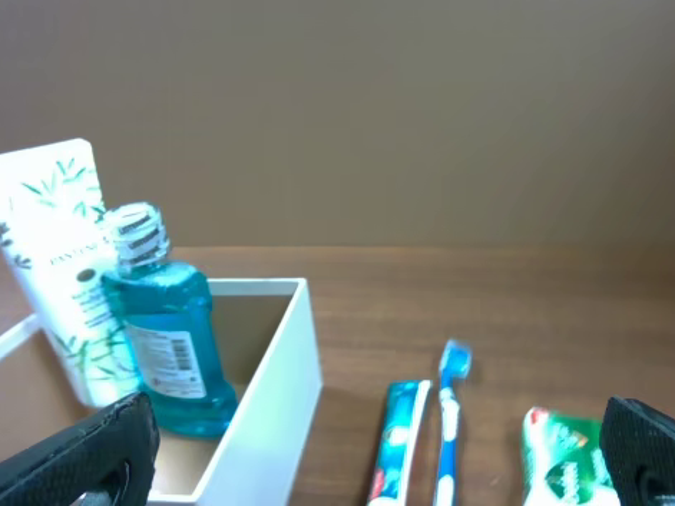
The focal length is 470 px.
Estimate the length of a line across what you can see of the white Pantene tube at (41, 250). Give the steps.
Actual size ≈ 16.5 cm
Opposite edges: (19, 151), (72, 386)
Size in the image = √((72 - 19)² + (386 - 151)²) = 241 px
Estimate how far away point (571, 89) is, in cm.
52.8
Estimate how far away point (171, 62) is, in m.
0.562
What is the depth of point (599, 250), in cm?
60.0
